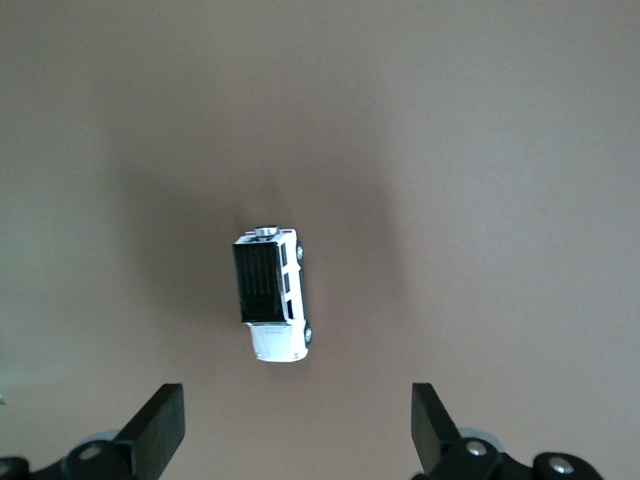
How far from the camera would you say the spot at pixel x=350, y=411 is? -> I'd say 38.6 centimetres.
What is the depth value of the spot at pixel x=458, y=347? -> 35.2 centimetres, roughly.
Checking: how far is the spot at pixel x=371, y=219 from my camera right now? -> It's roughly 34.9 centimetres from the lens.
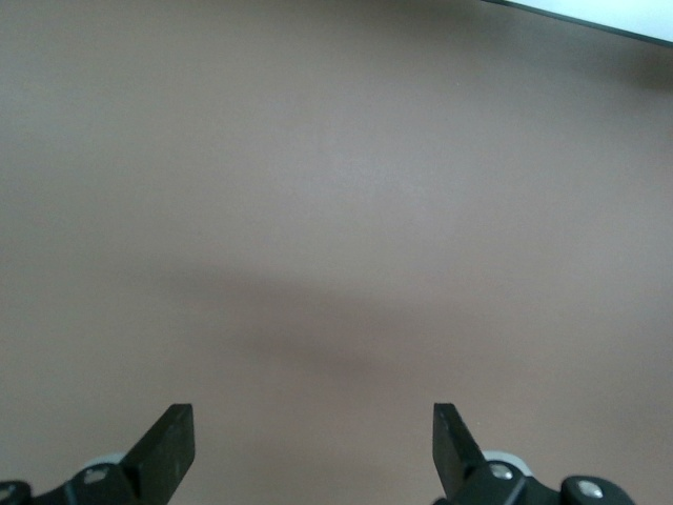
How far from the camera would you say the spot at pixel x=633, y=44 is? -> I'd say 52.0 centimetres.
What is the depth value of the spot at pixel x=303, y=301? -> 53.3 centimetres, roughly.
Checking: how far is the spot at pixel x=423, y=140 from my camera right now? -> It's roughly 52.1 centimetres from the lens.
